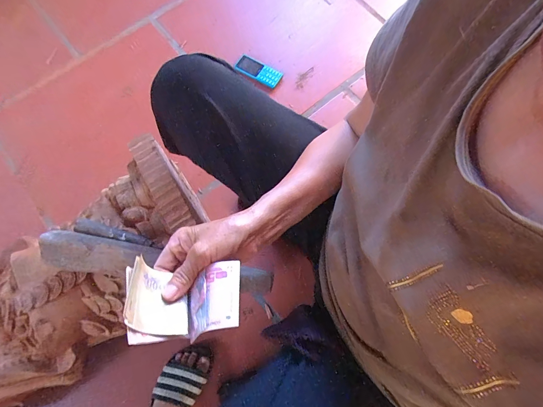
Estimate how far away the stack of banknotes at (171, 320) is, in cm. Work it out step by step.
Opposite edges: (125, 300), (239, 300)
True span across the view ≈ 10.8 cm
Apparent span = 239 − 125 = 114 px
Focal length ≈ 290 px
Depth = focal length × true span / apparent span = 290 × 10.8 / 114 = 27.5 cm
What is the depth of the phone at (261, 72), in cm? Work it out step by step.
Opposite edges: (238, 60), (279, 81)
True span across the view ≈ 12.3 cm
Apparent span = √((279 − 238)² + (81 − 60)²) = 46 px
Depth = focal length × true span / apparent span = 290 × 12.3 / 46 = 77.5 cm
